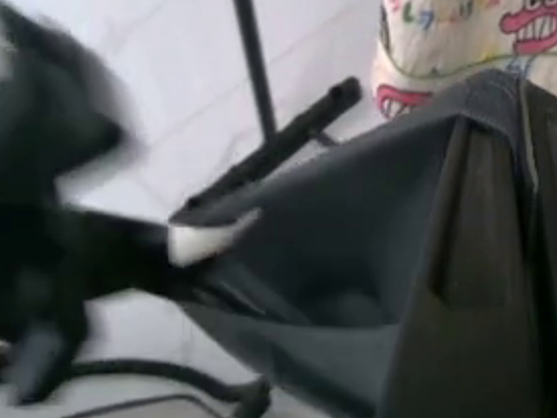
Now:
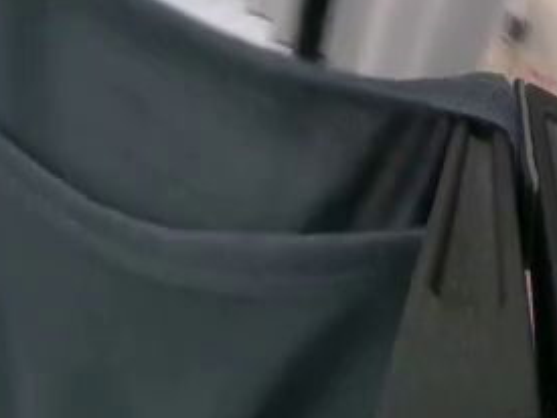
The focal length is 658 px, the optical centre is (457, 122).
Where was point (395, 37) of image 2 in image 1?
out of view
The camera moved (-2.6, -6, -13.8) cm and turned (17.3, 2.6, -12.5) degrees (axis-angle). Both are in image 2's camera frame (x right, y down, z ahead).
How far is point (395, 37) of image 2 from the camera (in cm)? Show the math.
Match in image 1: out of view, so can't triangulate
Depth by eye: about 164.4 cm
